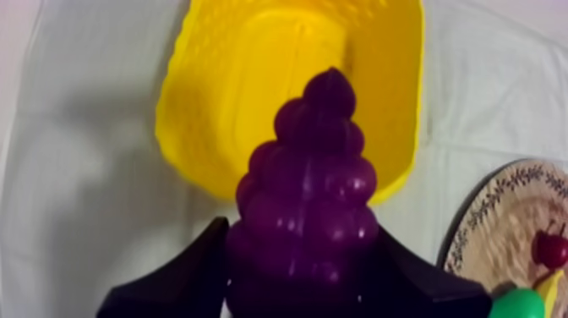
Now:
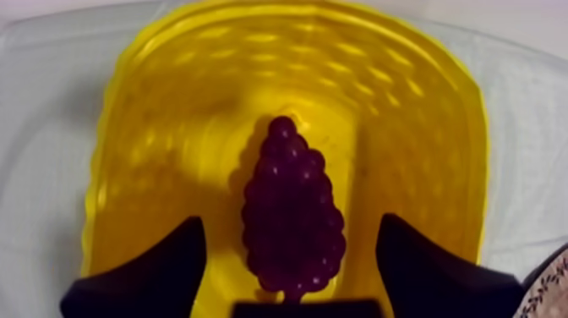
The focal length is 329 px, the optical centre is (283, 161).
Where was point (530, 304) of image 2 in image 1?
[490, 196]
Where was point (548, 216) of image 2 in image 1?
[501, 129]
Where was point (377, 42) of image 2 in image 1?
out of view
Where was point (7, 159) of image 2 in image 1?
[77, 50]
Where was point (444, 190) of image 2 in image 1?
[399, 54]
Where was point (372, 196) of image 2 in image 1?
[355, 78]
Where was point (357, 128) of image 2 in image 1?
[346, 37]
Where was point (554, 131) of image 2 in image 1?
[505, 68]
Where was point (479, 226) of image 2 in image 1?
[418, 63]
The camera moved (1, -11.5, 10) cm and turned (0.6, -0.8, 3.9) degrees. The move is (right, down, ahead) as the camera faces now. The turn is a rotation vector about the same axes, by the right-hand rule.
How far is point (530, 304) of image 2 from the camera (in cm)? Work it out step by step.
Same point in image 1: (490, 196)
Lens distortion: too large to triangulate
Depth by eye ≈ 23.5 cm
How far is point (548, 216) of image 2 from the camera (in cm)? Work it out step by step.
Same point in image 1: (501, 129)
Lens distortion: too large to triangulate
Depth by eye ≈ 25.6 cm
